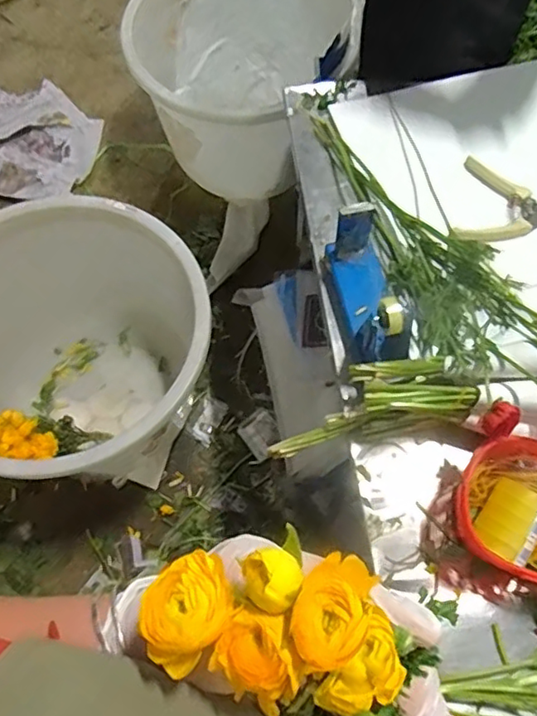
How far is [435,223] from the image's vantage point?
0.806 m

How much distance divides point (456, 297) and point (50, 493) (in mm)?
1124

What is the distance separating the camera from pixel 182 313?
62.70 inches

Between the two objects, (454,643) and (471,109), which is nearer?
(454,643)

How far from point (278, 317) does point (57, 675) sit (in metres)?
1.071

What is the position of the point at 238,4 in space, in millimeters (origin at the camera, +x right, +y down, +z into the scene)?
(-85, -997, 1694)

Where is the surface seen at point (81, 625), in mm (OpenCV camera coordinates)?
(-95, 136, 300)

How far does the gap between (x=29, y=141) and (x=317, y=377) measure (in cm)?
135.9

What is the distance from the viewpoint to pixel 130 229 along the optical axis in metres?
1.391

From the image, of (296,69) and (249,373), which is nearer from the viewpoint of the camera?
(249,373)

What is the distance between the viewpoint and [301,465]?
113.0 cm

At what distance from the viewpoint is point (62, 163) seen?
1.883 m

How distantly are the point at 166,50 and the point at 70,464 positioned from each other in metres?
1.324

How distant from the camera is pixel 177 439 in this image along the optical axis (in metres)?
1.485

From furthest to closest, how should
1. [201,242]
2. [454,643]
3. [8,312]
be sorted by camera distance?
1. [201,242]
2. [8,312]
3. [454,643]

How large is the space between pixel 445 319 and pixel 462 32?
50.0 cm

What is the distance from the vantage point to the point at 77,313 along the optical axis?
4.979 feet

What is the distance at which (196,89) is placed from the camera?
6.260 ft

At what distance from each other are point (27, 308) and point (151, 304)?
0.309 metres

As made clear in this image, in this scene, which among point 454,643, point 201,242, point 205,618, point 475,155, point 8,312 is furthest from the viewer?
point 201,242

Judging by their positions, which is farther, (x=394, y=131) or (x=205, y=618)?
(x=394, y=131)

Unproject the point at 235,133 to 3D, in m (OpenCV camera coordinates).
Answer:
(-0.085, -0.586, 1.559)

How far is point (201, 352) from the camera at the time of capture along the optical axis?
109.5 cm
